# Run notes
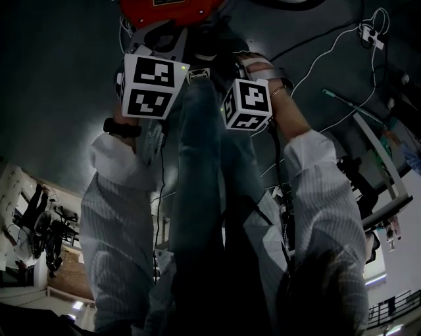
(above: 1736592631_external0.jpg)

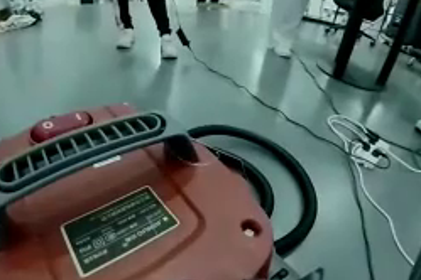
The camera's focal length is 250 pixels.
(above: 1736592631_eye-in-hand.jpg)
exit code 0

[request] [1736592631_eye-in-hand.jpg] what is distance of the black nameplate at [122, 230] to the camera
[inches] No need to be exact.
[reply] roughly 6 in
